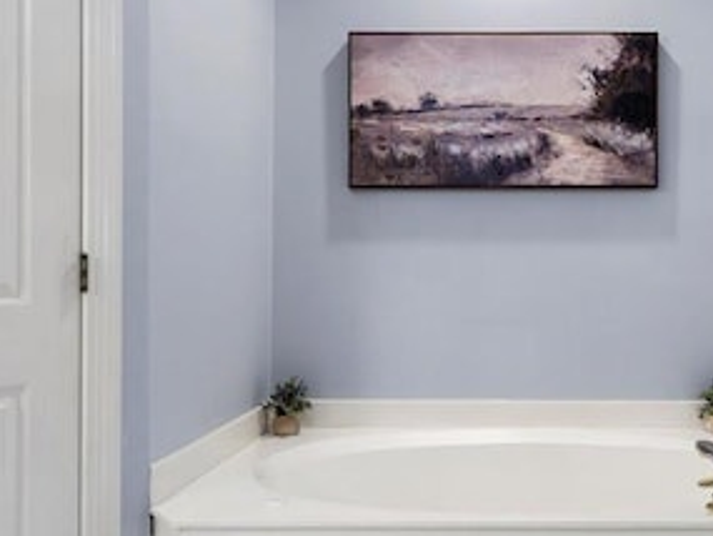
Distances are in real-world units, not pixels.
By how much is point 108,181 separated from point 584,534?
4.71ft

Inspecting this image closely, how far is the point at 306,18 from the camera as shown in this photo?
3.20 meters

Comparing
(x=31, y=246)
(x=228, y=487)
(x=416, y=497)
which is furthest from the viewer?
(x=416, y=497)

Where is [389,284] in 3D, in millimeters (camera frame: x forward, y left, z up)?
(3149, -130, -60)

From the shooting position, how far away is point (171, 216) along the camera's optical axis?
242cm

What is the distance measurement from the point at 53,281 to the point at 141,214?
0.93 feet

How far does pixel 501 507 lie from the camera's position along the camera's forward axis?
9.50 feet

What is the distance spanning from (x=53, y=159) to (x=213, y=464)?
1026 mm

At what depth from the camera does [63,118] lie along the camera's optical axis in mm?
2115

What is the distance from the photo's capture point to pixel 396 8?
313cm

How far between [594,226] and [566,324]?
37 centimetres

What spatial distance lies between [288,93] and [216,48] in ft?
1.78

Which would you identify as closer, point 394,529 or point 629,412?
point 394,529

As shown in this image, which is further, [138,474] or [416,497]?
[416,497]

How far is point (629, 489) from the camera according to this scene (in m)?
2.73

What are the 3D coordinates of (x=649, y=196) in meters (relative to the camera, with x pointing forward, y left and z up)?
(2.99, -1.07, 0.26)

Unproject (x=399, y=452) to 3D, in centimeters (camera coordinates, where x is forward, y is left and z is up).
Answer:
(289, -15, -62)

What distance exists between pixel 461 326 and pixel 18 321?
1.56 meters

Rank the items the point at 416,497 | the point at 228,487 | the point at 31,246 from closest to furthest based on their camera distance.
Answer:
the point at 31,246 < the point at 228,487 < the point at 416,497

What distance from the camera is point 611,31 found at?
3.00 m

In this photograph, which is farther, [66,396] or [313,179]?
[313,179]

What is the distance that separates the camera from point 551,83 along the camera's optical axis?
9.87 feet

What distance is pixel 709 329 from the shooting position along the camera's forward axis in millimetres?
2957
